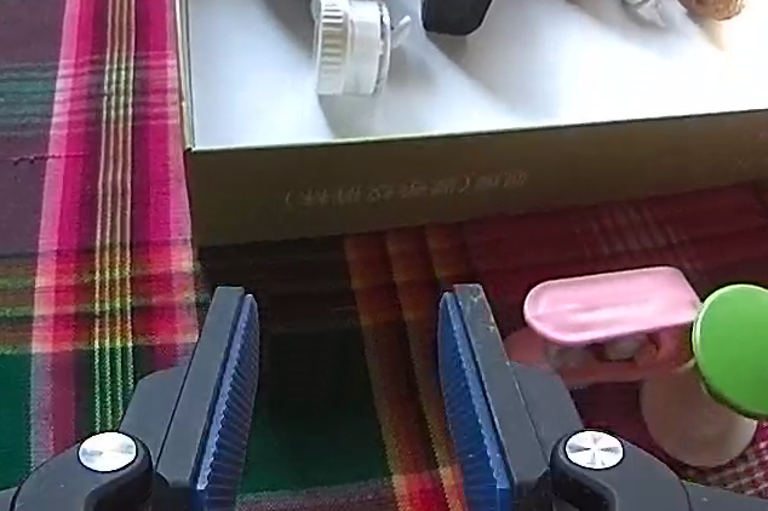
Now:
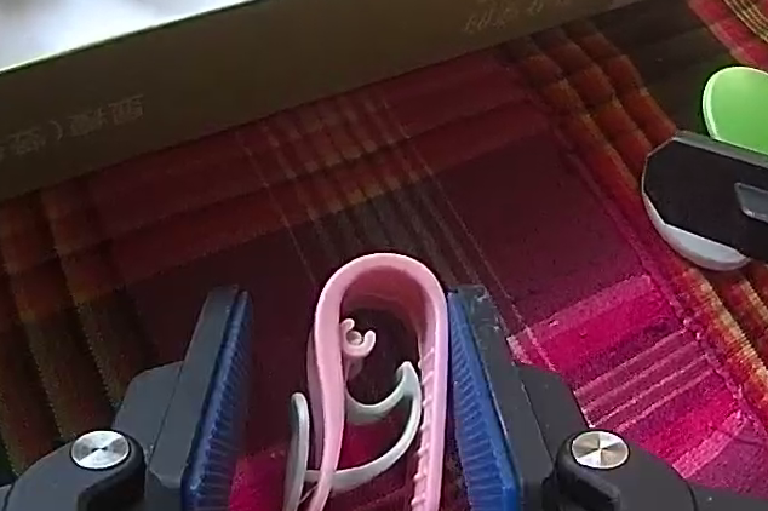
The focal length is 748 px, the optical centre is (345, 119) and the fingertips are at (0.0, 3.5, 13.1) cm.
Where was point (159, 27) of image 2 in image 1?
[544, 127]
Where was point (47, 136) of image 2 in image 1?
[458, 186]
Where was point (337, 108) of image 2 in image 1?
[638, 209]
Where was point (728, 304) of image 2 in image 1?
out of view
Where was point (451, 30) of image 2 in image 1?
[725, 168]
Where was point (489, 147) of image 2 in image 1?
[738, 257]
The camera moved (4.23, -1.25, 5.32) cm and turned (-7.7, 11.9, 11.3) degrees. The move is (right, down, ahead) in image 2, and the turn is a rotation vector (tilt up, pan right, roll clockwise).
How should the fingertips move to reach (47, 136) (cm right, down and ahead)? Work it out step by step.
Same point in image 1: (458, 186)
Lens distortion: noticeable, but triangulation still works here
Corrected for the turn = (458, 186) rotated by (7.7, -11.9, -11.3) degrees = (303, 77)
Disparity in x = 303 - 47 = 256 px
Pixels from centre = 303 - 345 = -42 px
Depth = (focal length * move right - pixels from centre * move ahead) / disparity = (748 * 4.23 - (-42) * 5.32) / 256 = (3164.04 - (-223.44)) / 256 = 3387.48 / 256 = 13.2 cm
Right of the camera ~ -5.6 cm
Down from the camera ~ 0.3 cm
From the fingertips = (right, down, depth) - fingertips = (-5.6, 0.3, 13.2) - (0.0, 3.5, 13.1) = (-5.6, -3.2, 0.1) cm
Between the fingers? no
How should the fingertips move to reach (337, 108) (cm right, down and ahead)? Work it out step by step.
Same point in image 1: (638, 209)
Lens distortion: too large to triangulate
Estimated depth ~ 15.9 cm
Right of the camera = (x - centre x) * depth / focal length = (337 - 345) * 15.9 / 748 = -0.2 cm
Down from the camera = (y - centre y) * depth / focal length = (108 - 119) * 15.9 / 748 = -0.2 cm
From the fingertips = (right, down, depth) - fingertips = (-0.2, -0.2, 15.9) - (0.0, 3.5, 13.1) = (-0.2, -3.7, 2.8) cm
Between the fingers? no
